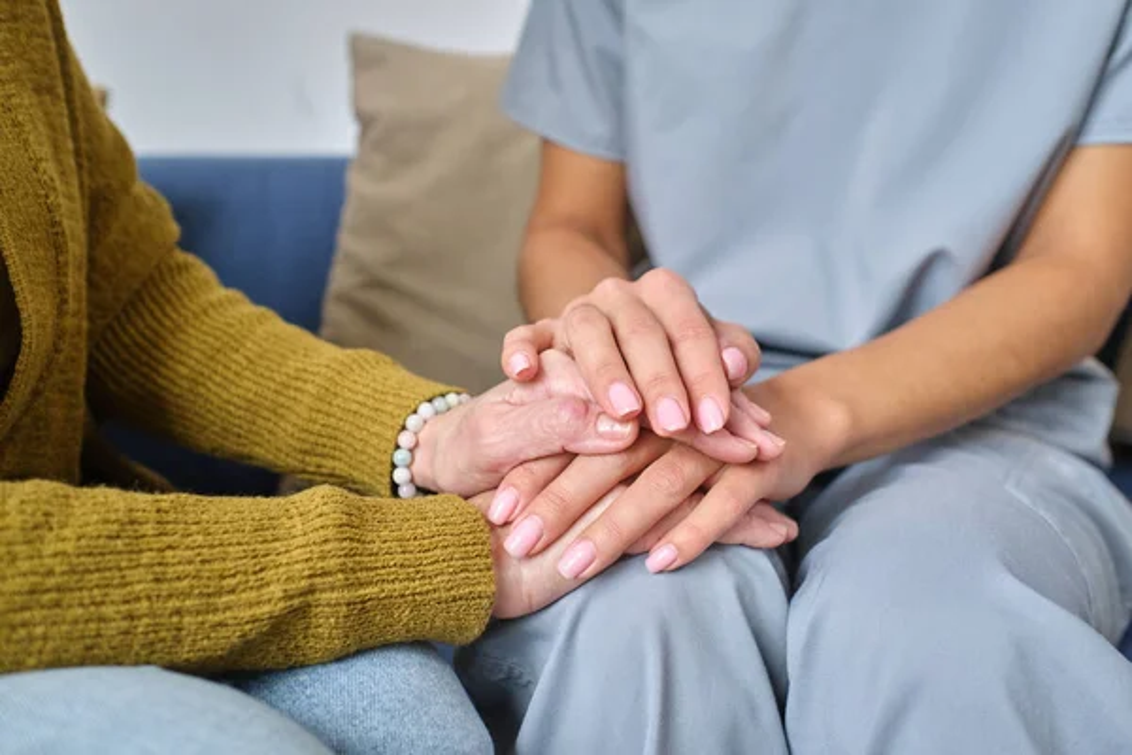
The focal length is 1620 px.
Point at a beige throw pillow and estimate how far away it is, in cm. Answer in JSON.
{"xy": [432, 214], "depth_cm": 148.5}
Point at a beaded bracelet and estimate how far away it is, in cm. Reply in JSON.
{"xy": [414, 436], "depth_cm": 103.1}
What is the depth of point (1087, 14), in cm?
106.3
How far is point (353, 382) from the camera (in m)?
1.05
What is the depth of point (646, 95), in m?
1.19
